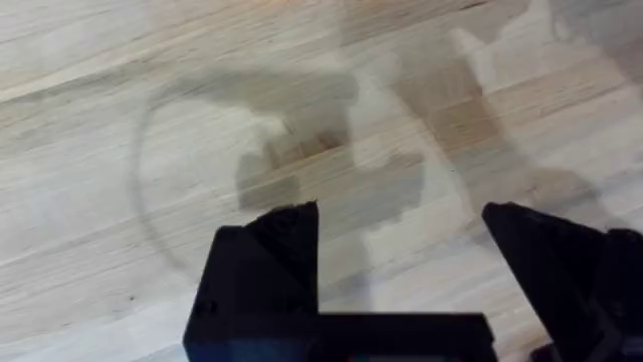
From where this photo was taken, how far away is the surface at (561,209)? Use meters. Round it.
0.43
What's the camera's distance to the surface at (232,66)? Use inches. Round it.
14
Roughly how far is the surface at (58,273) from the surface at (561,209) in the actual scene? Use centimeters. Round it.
54
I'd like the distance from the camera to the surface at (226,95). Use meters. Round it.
0.35
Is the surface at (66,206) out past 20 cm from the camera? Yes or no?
Yes
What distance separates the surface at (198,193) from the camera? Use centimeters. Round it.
36
